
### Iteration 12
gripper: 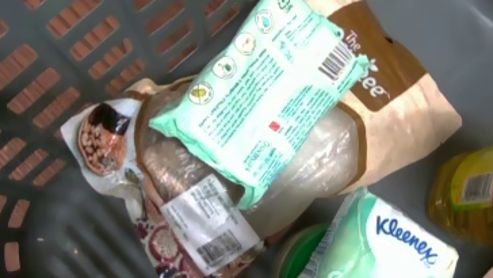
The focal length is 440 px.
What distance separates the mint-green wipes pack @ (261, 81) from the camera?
24.8 cm


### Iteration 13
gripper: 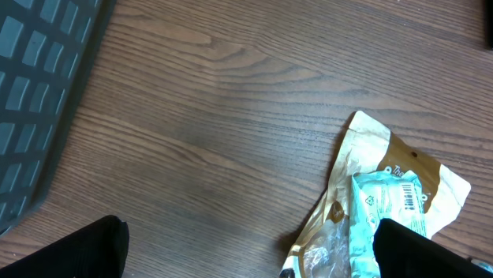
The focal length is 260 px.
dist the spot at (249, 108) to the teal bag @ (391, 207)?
17.3 cm


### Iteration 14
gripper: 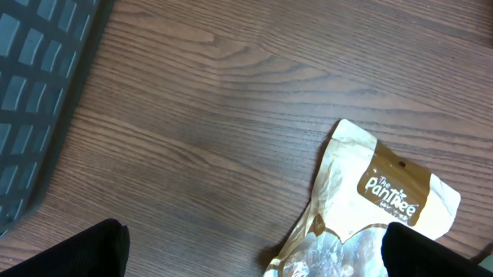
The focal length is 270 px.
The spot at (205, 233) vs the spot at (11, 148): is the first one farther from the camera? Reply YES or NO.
YES

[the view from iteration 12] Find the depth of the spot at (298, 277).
19.2 cm

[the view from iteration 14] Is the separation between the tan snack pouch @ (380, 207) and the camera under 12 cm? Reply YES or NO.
NO

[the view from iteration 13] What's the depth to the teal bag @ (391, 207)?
23.7 cm

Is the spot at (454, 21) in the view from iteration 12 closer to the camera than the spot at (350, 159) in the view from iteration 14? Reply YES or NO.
NO

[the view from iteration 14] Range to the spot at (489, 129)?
28.1 cm

